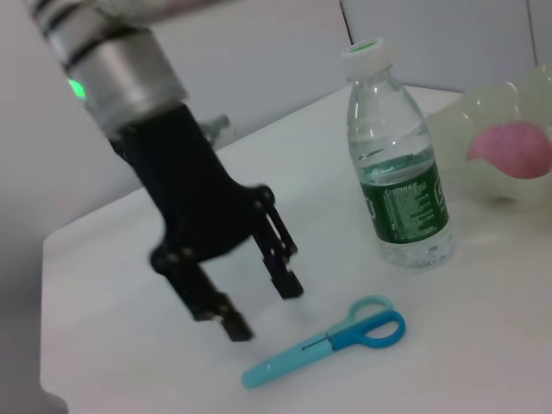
Prompt: Roughly where is the bottle relative to the camera, in inches? Use x right, y down, z forward for the axes and give x, y, z.
Response: (3.1, -1.9, 14.7)

Prompt: Could you estimate the x, y, z coordinates of the blue scissors relative to the camera? I'd like them in inches, and the axes are x right, y down, z forward.
Response: (1.9, 3.5, 14.8)

